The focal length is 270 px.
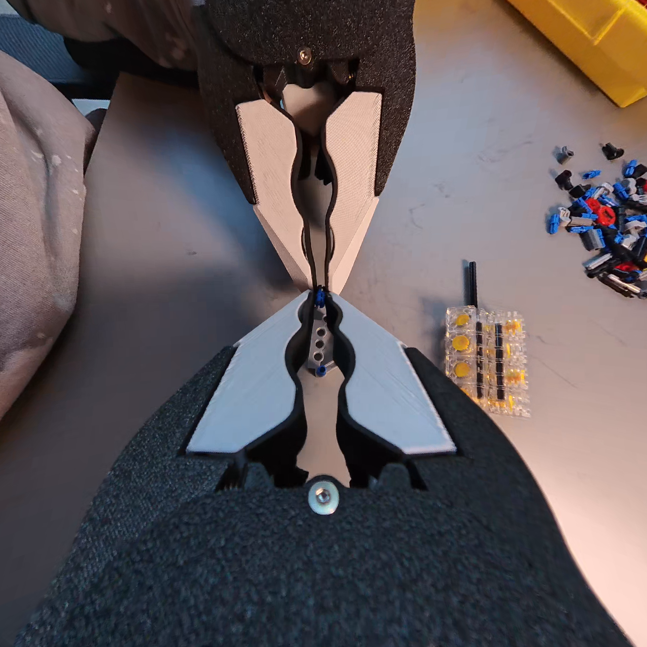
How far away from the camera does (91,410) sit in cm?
16.5

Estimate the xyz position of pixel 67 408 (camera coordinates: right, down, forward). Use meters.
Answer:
(-0.155, 0.051, 0.164)

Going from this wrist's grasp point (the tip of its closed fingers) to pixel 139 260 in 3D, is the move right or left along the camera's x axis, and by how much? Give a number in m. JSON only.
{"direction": "left", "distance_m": 0.130}

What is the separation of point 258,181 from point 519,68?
31.8 cm

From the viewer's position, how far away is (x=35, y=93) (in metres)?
0.188

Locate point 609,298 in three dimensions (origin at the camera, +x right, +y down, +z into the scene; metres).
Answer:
(0.217, -0.019, 0.206)

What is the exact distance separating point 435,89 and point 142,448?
344mm

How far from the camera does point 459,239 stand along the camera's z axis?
213mm

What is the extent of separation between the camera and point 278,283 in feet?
0.637

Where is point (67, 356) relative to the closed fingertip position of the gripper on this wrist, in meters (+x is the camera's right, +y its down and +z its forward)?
(-0.162, 0.035, 0.019)

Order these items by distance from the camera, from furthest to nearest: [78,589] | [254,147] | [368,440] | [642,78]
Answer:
[642,78] > [254,147] > [368,440] > [78,589]

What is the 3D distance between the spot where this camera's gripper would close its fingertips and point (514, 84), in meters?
0.302

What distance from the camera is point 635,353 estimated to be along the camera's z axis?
19.6cm

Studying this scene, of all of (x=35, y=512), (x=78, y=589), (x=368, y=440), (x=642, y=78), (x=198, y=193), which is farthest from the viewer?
(x=642, y=78)

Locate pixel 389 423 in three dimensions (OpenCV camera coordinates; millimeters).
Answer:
(17, 26, 70)

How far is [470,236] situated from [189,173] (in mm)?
227

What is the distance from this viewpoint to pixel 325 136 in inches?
4.84

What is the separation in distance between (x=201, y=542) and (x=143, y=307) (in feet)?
0.582

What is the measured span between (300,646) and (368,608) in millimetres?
10

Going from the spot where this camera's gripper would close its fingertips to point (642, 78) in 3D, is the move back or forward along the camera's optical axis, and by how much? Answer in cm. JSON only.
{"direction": "forward", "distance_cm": 7.7}

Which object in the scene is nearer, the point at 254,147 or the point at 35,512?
the point at 254,147

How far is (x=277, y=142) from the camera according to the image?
0.124 meters

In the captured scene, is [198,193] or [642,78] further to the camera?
[642,78]

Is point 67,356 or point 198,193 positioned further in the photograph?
point 198,193

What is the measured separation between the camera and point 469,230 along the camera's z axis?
21.5cm

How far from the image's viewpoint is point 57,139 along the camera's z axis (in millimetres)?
182

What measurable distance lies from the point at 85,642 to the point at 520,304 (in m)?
0.249
